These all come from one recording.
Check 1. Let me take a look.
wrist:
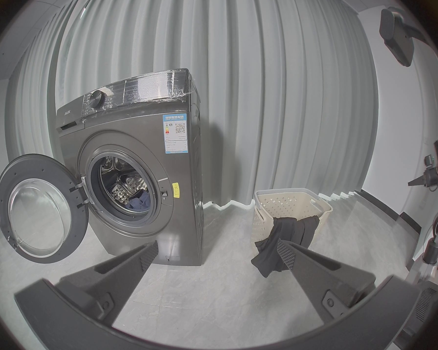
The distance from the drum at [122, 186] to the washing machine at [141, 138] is 55.1 centimetres.
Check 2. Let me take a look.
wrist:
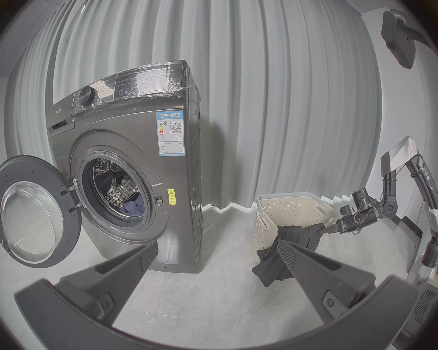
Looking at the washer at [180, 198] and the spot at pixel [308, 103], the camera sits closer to the washer at [180, 198].
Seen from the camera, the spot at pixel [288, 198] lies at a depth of 65.8 centimetres.
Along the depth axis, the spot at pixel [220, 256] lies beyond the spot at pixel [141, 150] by 35.2 centimetres.
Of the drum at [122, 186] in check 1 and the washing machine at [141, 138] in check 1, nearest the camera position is the washing machine.
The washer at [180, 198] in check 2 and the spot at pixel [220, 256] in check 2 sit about 51.7 centimetres from each other.
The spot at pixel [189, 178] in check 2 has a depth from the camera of 34.7 centimetres.
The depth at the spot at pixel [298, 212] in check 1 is 73.4 centimetres.
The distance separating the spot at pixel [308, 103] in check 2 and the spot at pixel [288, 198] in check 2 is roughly 75.6 centimetres.
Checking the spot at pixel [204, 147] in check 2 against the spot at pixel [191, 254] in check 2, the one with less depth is the spot at pixel [191, 254] in check 2.
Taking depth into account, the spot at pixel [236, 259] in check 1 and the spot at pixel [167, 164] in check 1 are 63.9 centimetres apart.
